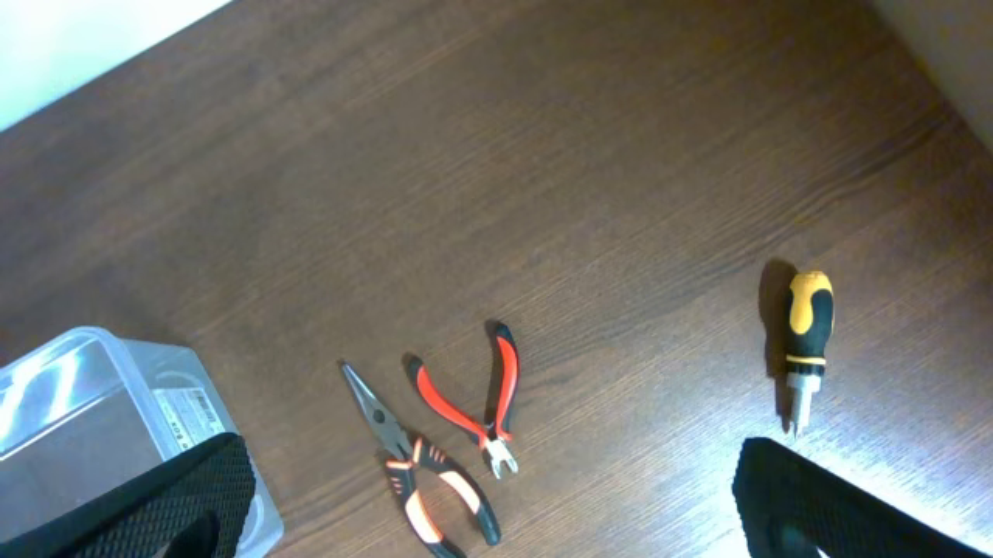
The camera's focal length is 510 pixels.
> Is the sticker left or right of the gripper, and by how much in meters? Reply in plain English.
0.202 meters left or so.
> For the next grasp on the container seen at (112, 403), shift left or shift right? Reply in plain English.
My answer: left.
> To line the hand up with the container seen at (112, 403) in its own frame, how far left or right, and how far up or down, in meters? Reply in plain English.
Move 0.294 meters left and 0.177 meters down.
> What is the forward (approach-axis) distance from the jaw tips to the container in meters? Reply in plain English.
The container: 0.235 meters.
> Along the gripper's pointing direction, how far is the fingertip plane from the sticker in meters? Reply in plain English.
Approx. 0.189 meters.
